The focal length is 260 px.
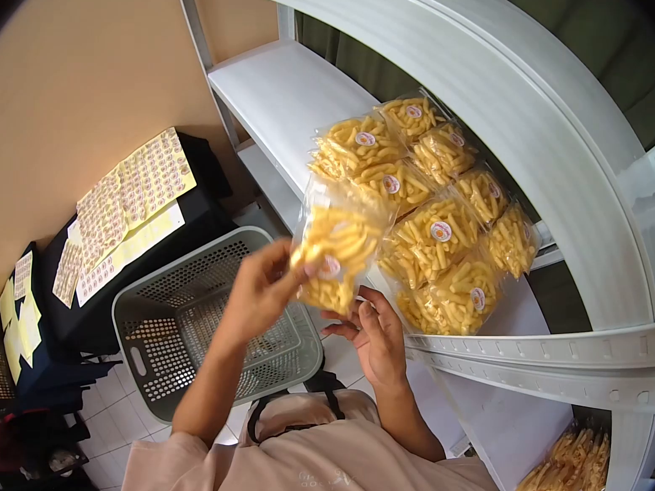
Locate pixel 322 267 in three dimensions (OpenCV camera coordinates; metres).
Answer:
(-0.005, 0.024, 0.282)

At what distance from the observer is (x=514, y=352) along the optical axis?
6.65 inches

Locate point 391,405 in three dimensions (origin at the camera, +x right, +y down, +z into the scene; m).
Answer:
(0.090, 0.219, 0.301)

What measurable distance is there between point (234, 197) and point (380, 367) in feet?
4.11

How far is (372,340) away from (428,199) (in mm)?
215

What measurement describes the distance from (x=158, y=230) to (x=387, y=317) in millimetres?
634

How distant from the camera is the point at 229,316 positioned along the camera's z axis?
9.92 inches

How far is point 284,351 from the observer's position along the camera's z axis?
89.8 cm

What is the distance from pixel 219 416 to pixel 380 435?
22.7 cm

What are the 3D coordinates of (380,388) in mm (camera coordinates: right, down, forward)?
(71, 191, 305)

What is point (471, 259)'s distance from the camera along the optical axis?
336 millimetres

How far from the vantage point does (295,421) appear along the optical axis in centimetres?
41.9

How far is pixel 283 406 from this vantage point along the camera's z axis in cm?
47.9

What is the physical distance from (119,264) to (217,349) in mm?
591

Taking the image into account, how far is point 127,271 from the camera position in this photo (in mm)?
579

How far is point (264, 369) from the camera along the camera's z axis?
0.84m

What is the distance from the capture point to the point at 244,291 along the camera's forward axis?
0.25 meters
